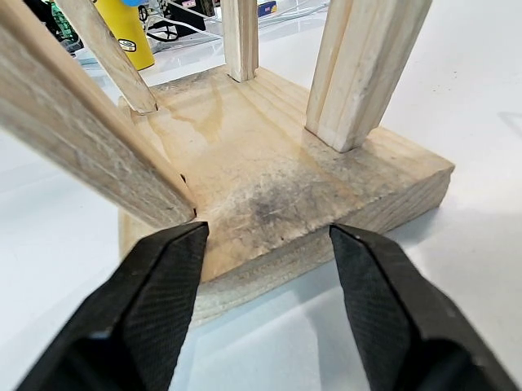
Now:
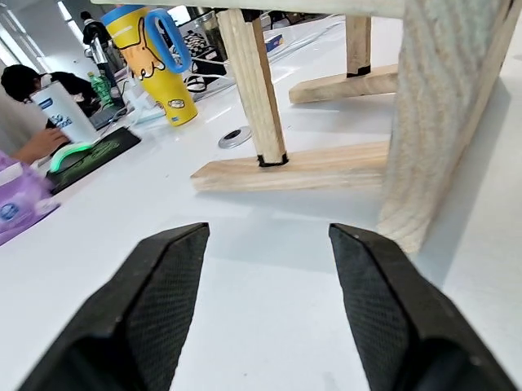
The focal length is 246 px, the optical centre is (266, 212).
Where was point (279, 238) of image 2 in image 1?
hidden
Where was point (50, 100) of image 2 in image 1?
out of view
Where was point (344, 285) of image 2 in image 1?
on the gripper
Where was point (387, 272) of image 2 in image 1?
on the gripper
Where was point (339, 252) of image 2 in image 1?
on the gripper
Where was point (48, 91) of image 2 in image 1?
out of view
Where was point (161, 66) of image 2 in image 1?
out of view
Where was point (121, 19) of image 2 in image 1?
out of view
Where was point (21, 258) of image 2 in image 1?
out of view
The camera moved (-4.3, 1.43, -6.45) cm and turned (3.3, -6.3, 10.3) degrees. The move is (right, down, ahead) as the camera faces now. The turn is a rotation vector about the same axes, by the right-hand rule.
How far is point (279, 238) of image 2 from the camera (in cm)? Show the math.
Match in image 1: hidden, so can't triangulate
Estimated depth ~ 19.0 cm
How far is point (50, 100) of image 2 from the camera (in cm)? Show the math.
Match in image 1: out of view, so can't triangulate
Estimated depth ~ 67.2 cm
